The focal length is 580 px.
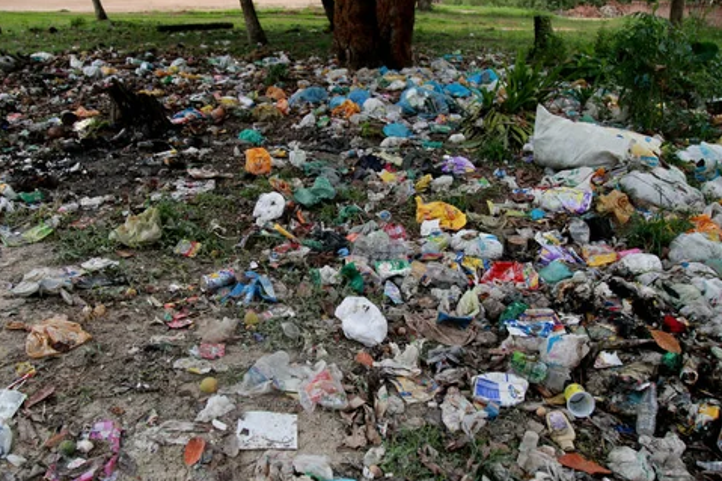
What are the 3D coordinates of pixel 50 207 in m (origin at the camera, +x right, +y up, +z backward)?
(-2.15, 0.23, -3.97)

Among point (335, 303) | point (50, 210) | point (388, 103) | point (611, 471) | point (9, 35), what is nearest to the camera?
point (611, 471)

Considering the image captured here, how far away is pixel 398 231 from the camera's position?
3721 millimetres

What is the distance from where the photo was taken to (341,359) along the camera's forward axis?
2625mm

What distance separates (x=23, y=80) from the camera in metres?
7.34

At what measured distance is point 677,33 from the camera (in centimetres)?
495

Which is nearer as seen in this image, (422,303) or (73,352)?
(73,352)

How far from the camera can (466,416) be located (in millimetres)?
2287

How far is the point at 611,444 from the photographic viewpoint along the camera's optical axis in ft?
7.42

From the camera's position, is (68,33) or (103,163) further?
(68,33)

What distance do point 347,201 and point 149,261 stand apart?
147cm

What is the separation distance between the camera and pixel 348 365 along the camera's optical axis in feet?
8.48

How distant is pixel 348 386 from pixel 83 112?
193 inches

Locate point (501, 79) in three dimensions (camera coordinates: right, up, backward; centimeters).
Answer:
(133, 153, -551)

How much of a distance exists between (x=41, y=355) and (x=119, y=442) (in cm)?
66

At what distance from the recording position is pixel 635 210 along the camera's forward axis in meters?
3.92

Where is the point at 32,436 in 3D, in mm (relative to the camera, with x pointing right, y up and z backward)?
(-1192, -710, -2086)

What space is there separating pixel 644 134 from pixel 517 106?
3.55 feet

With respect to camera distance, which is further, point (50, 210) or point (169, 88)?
point (169, 88)

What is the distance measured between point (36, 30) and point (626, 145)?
1155 cm

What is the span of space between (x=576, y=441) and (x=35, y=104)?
6579 mm

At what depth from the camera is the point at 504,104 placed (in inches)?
208

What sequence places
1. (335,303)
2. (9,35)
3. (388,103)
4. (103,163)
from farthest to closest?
(9,35) → (388,103) → (103,163) → (335,303)
